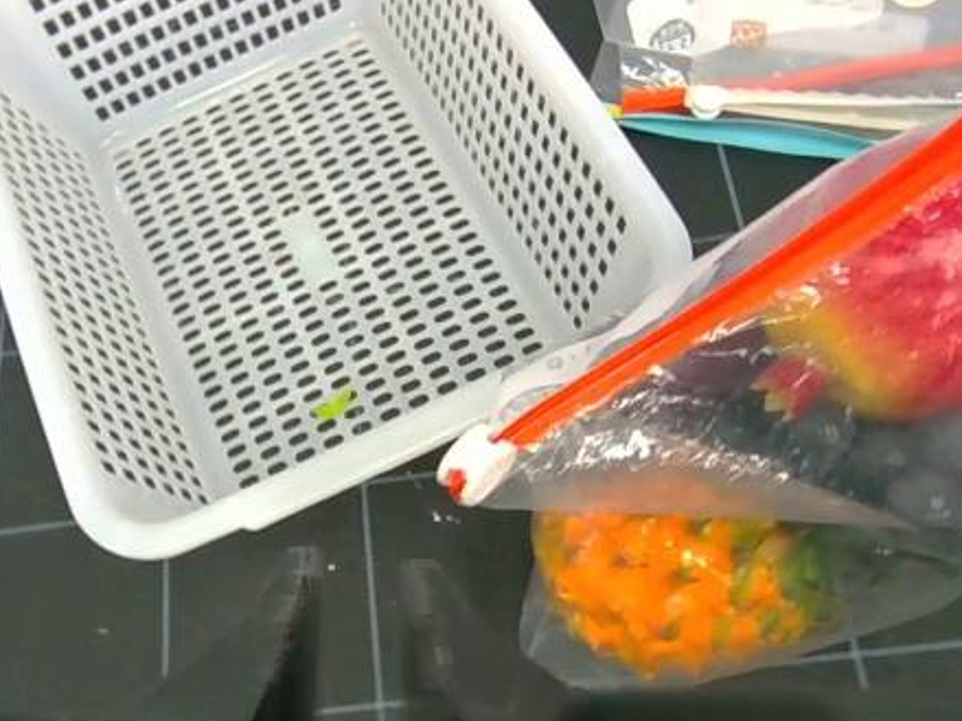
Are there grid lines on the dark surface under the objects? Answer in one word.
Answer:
Yes
find the forward offset of the basket at (511,141) from the fingertips along the gripper's axis
Measure in millimeters.
Answer:
about 314 millimetres
Relative to my gripper, is the basket at (511,141) on the left or the right?
Answer:
right
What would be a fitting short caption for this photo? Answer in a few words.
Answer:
White basket beside zip bags
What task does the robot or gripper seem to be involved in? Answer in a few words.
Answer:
Sorting bagged toy produce
